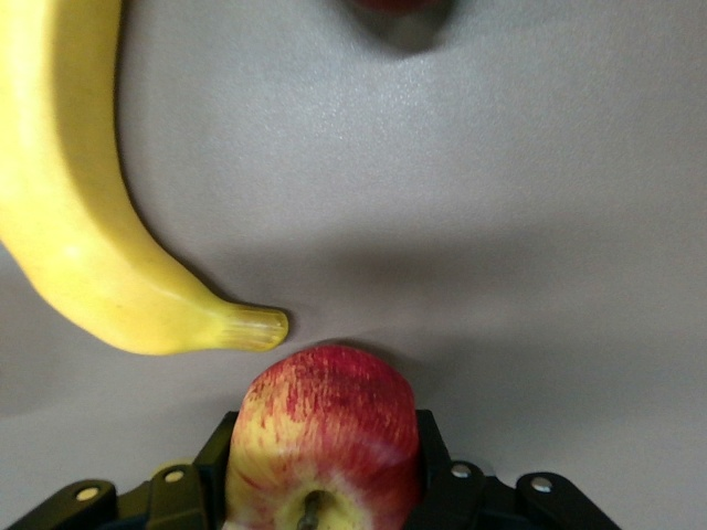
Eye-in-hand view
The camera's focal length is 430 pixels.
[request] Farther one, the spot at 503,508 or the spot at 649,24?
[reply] the spot at 649,24
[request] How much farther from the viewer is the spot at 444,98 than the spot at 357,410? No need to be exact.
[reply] 23 mm
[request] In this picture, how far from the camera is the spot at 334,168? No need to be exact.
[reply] 162 mm
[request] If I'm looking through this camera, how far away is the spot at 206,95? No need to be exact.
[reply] 159 mm
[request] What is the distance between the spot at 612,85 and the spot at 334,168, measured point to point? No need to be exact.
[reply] 103 mm
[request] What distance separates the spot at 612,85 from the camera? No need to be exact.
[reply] 150 mm
